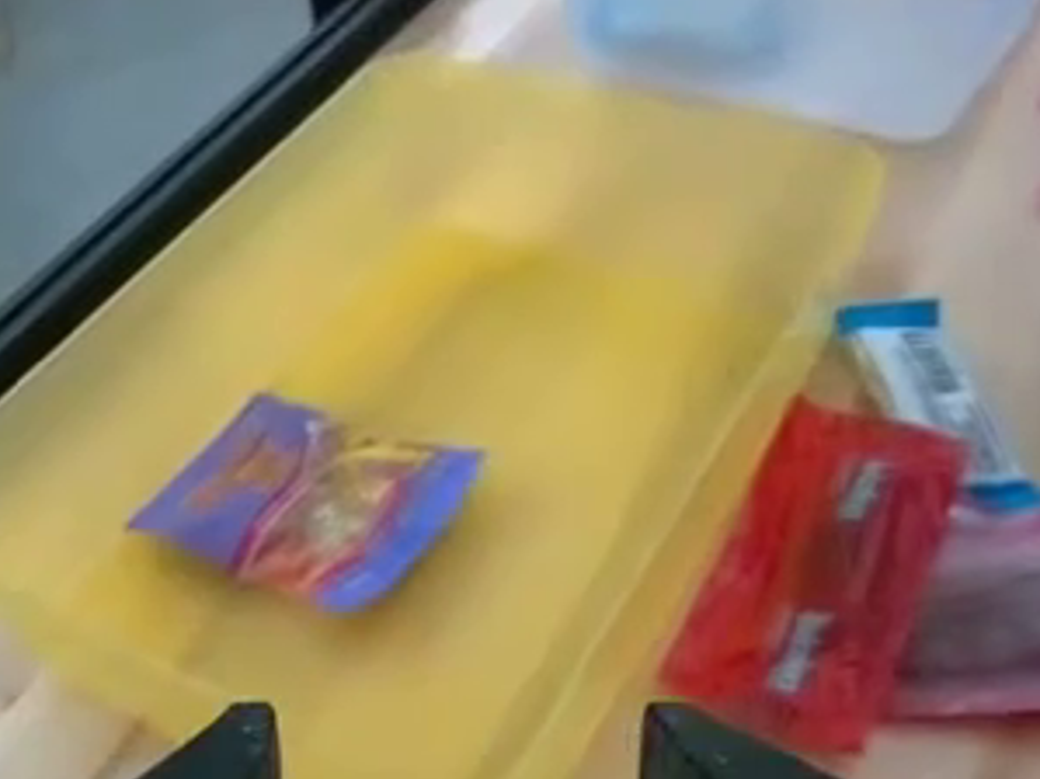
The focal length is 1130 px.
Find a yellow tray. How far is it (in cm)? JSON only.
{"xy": [634, 300], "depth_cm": 40.5}
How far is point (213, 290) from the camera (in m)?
0.388
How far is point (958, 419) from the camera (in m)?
0.336
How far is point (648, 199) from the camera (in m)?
0.392
